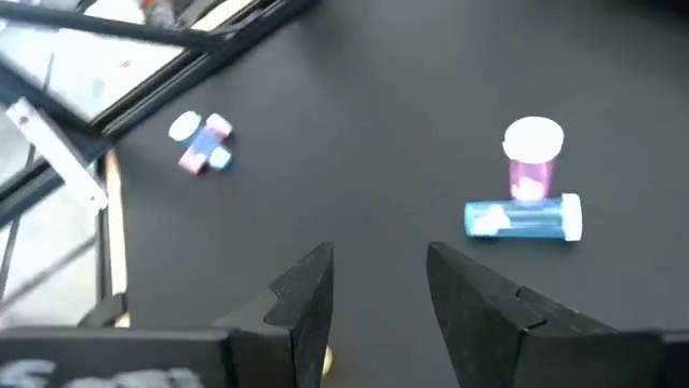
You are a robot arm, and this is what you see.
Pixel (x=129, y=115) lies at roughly 48 cm from the camera.
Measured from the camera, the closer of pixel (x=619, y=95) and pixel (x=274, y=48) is pixel (x=619, y=95).
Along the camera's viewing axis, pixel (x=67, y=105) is 45 cm out.
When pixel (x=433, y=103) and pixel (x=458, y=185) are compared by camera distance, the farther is pixel (x=433, y=103).
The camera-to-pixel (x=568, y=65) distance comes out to 27 cm.
